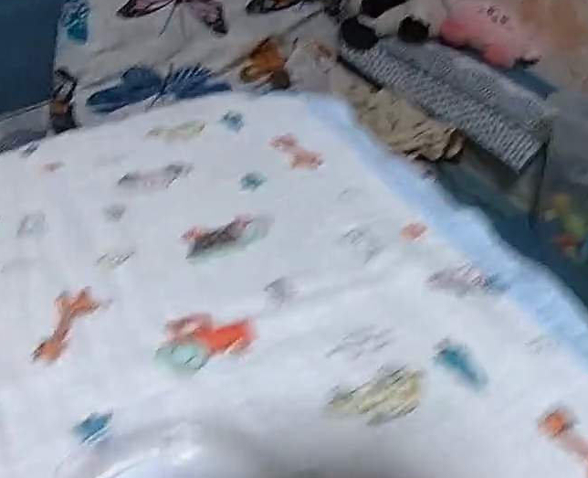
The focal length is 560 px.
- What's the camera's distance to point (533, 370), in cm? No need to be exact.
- 26 cm
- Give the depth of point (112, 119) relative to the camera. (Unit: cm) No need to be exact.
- 99 cm
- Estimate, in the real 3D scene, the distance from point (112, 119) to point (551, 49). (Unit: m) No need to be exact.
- 0.89 m
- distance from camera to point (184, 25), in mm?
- 1029 mm
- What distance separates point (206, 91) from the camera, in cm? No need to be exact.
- 105 cm
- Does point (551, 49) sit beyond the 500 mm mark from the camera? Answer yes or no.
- yes
